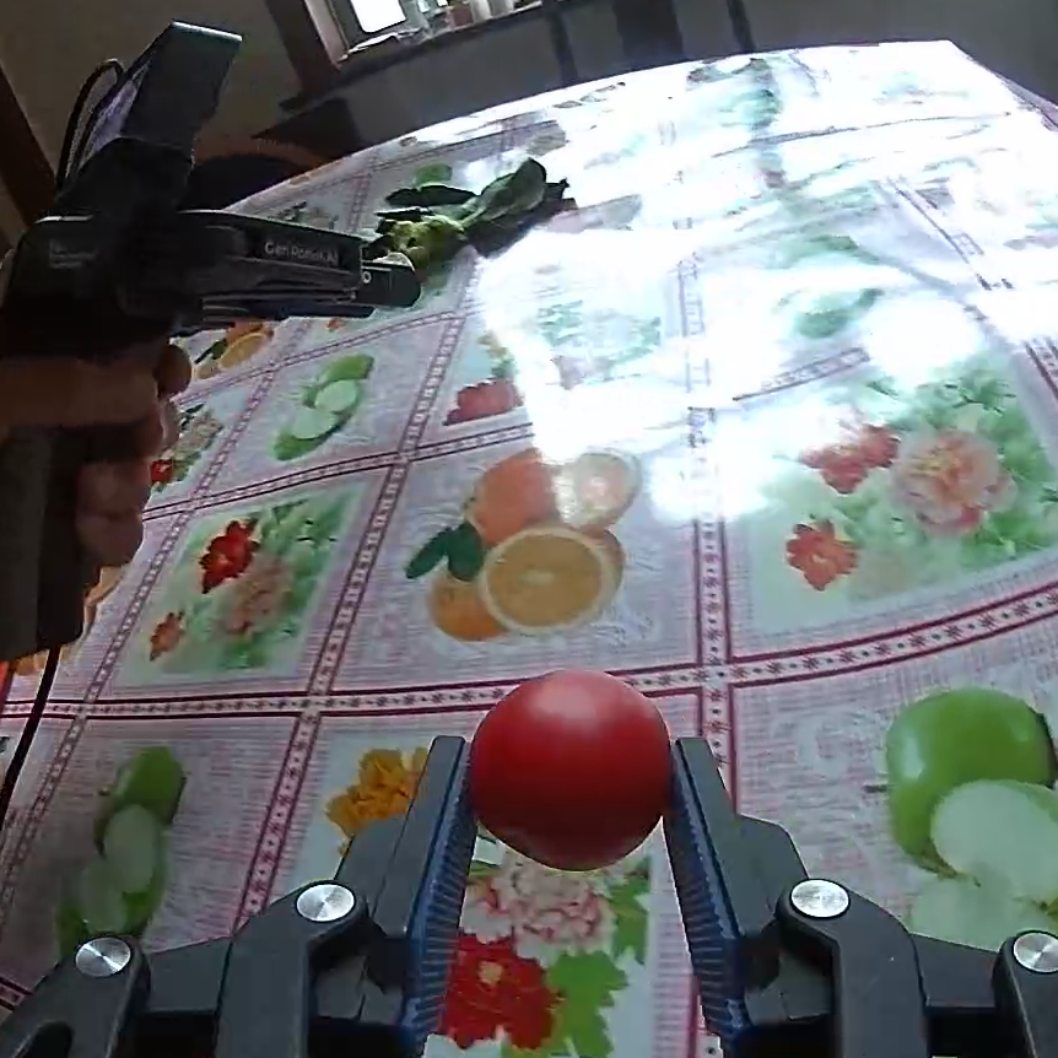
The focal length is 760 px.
Is the red tomato seen at <568, 757> more than 1 centimetre wide, edge to edge? Yes or no?
yes
Give me the depth of the orange tangerine seen at <548, 579>. (in cm)
Roughly 23.7 centimetres.
i need the depth for the red tomato seen at <568, 757>
(in cm)
10.3 centimetres from the camera.
